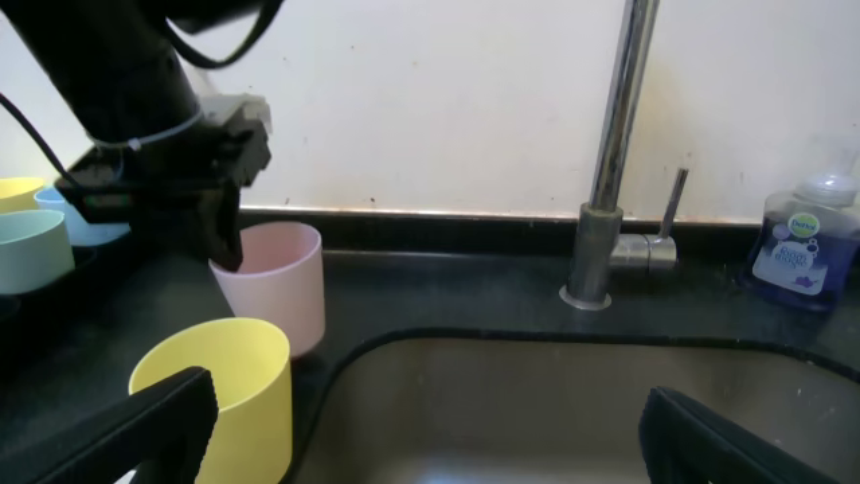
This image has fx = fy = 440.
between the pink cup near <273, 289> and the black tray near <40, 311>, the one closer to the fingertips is the pink cup.
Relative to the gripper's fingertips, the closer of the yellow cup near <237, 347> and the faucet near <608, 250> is the yellow cup.
